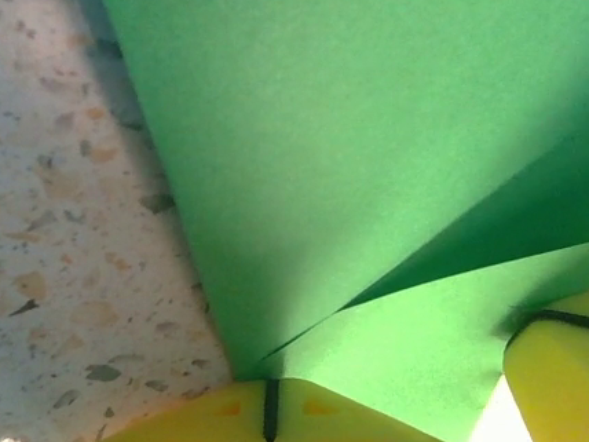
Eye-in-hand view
Prompt: What's the camera's distance to the spot at pixel (x=158, y=245)?
[A] 6.7cm
[B] 3.6cm
Response: A

Prompt: For this photo, is the spot at pixel (x=513, y=406) or the spot at pixel (x=445, y=270) closer to the camera?
[A] the spot at pixel (x=445, y=270)
[B] the spot at pixel (x=513, y=406)
Response: A

Prompt: Between the spot at pixel (x=442, y=161) and the spot at pixel (x=586, y=234), what's closest to the camera?
[A] the spot at pixel (x=442, y=161)
[B] the spot at pixel (x=586, y=234)
Response: A

Prompt: How far does the spot at pixel (x=425, y=69) lie from the point of view of this shot?
[A] 5.2cm
[B] 7.4cm
Response: B

Prompt: Report the depth value at the spot at pixel (x=485, y=17).
[A] 7.5cm
[B] 23.7cm
[C] 13.3cm
Response: A

Prompt: Find the real distance, not the image one, between the spot at pixel (x=442, y=161) and the spot at pixel (x=513, y=406).
[A] 6.4cm
[B] 9.9cm
Response: B

